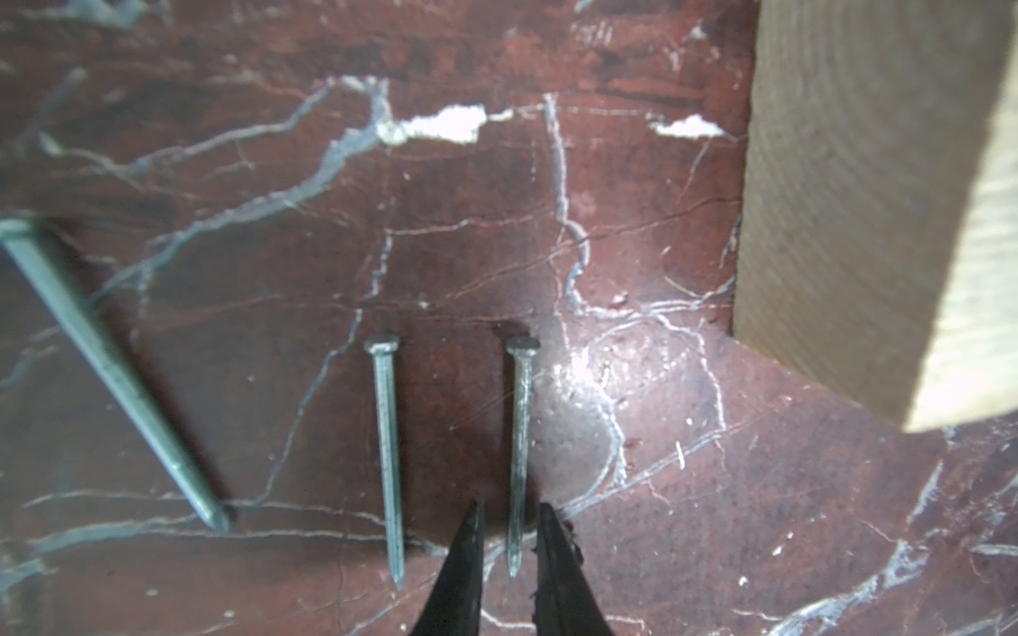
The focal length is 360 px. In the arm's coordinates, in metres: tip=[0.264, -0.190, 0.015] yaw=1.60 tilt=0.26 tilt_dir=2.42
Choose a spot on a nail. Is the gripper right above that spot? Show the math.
Nail: pixel (520, 430)
Spot straight below the gripper: (508, 517)
Gap right in the image ≈ 0.003 m
Gap up in the image ≈ 0.025 m
Image right, in the arm's axes = (cos(yaw), sin(yaw)) = (cos(1.60), sin(1.60)) = (-0.029, 1.000)
Image up, in the arm's axes = (-sin(yaw), cos(yaw)) = (-1.000, -0.029)
Move = gap right × image right + gap up × image up = 0.003 × (-0.029, 1.000) + 0.025 × (-1.000, -0.029) = (-0.025, 0.002) m
Target = tip + move = (0.264, -0.190) + (-0.025, 0.002) = (0.239, -0.188) m
Length of the move = √((-0.025)² + 0.002²) = 0.025 m
Lined up (within 0.02 m)? 0.025 ≥ 0.02, so no
